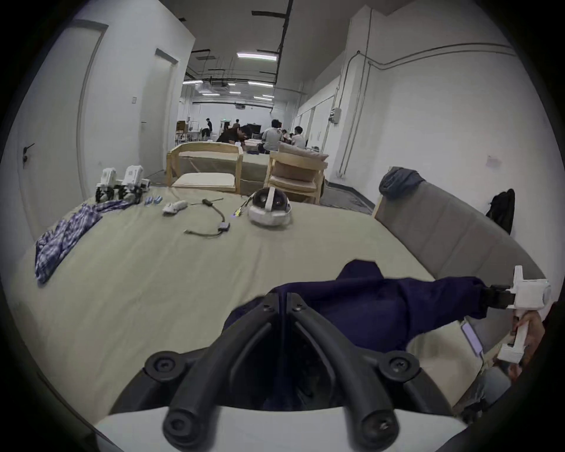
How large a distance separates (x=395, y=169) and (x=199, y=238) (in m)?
1.112

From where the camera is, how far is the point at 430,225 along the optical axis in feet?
2.006

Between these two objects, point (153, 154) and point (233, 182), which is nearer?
point (233, 182)

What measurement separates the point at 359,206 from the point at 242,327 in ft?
10.533

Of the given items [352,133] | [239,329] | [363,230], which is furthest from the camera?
[352,133]

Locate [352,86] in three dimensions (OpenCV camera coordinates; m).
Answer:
(1.485, -2.985, 2.552)

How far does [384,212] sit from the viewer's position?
0.973 metres

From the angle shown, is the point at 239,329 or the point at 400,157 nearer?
the point at 239,329

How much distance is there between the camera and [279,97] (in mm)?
5615

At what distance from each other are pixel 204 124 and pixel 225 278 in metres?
7.507

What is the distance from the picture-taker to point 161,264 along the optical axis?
0.387m

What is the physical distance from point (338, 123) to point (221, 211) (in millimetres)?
3726

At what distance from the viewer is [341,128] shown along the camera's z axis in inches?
123.08

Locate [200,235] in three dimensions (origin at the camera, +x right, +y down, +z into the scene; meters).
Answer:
(-0.286, 0.030, 0.540)

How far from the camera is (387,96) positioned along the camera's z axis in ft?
7.378

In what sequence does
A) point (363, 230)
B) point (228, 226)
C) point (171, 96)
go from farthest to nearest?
point (171, 96) > point (363, 230) > point (228, 226)

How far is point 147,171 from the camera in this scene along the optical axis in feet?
7.302

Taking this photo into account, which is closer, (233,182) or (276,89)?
(233,182)

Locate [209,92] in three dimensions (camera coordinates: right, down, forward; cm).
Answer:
(-307.4, -568.2, 515.8)

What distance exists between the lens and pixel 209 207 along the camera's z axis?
734 mm

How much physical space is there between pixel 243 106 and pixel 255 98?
0.683 m

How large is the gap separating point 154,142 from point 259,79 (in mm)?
5538

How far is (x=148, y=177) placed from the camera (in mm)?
2258
